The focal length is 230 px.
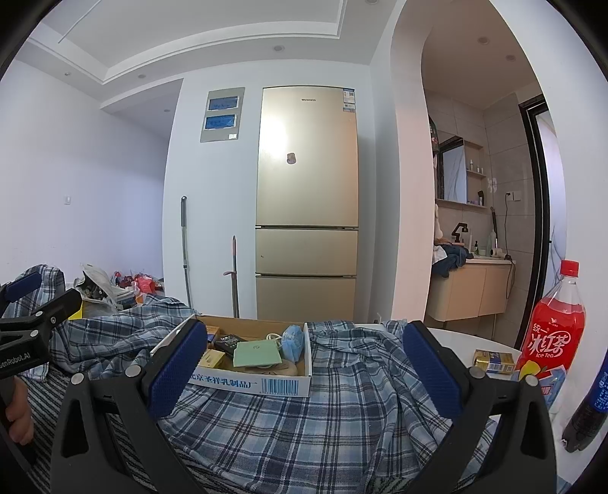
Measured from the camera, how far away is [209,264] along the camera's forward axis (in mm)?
1735

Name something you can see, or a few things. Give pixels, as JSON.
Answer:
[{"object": "dark bottle", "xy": [592, 410]}, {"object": "small gold pack", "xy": [492, 361]}, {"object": "red ice tea bottle", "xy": [551, 330]}]

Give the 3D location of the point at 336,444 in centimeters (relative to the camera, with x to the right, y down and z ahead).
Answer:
(3.8, 21.3, 19.5)

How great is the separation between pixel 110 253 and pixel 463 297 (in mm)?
3700

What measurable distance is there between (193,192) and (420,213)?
1.642 m

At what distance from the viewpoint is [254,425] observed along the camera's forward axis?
0.222m

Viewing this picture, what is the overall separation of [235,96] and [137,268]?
2698 mm

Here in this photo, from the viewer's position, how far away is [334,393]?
0.295m

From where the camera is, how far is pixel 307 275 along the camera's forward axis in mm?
1203

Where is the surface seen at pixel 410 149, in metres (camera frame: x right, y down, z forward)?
(0.646, -0.626, 1.191)

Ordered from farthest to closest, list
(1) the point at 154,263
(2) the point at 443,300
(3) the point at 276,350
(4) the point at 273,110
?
(1) the point at 154,263 → (2) the point at 443,300 → (4) the point at 273,110 → (3) the point at 276,350

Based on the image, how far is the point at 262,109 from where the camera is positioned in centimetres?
110.8

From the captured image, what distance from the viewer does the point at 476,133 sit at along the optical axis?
60.66 inches

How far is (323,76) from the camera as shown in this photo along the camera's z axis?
156.7cm

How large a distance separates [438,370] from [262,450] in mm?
221

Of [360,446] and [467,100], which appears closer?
[360,446]

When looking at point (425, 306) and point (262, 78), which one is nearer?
point (425, 306)

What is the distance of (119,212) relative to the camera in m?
2.369
